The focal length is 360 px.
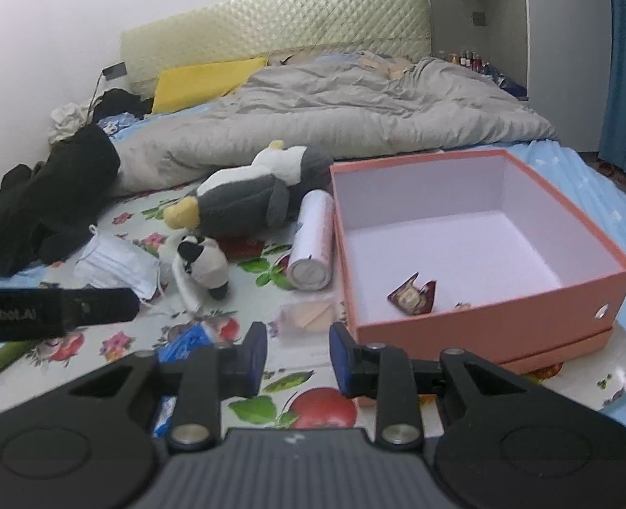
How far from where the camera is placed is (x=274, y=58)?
5.945 ft

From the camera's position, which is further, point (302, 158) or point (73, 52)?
point (73, 52)

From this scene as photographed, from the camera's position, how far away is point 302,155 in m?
0.63

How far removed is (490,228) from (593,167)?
6.627 feet

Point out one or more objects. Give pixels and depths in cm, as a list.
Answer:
- open salmon box (479, 254): 50.7 cm
- white spray can (312, 247): 49.1 cm
- small wrapper (412, 295): 42.9 cm
- small panda plush (202, 259): 46.8 cm

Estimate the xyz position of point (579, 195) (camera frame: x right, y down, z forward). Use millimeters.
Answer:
(562, -119, 596)

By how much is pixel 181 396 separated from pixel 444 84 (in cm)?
127.0

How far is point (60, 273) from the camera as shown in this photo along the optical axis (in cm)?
61.3

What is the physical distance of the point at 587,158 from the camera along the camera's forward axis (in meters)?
1.81

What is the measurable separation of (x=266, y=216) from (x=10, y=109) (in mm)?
1780

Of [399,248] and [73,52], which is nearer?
[399,248]

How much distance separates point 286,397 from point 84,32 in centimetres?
246.2

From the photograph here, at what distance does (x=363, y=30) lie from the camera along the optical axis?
1730 millimetres

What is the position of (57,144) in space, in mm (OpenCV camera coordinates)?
(-650, -278, 716)

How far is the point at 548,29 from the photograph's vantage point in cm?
133.2

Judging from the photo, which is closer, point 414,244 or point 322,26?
point 414,244

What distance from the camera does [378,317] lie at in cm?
44.1

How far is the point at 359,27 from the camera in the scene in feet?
5.65
